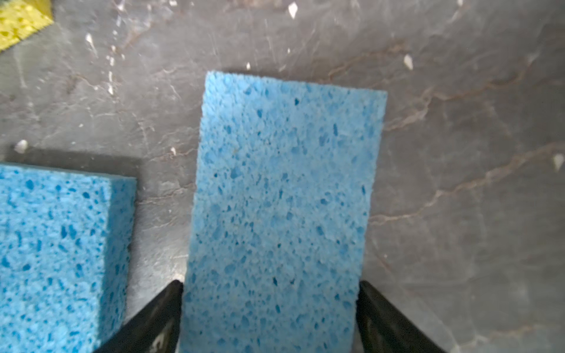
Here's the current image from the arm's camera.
Q1. Current distance from fingertips to the clamped blue sponge near (280, 198) in cm? Round it. Say it as you would aloud.
A1. Four centimetres

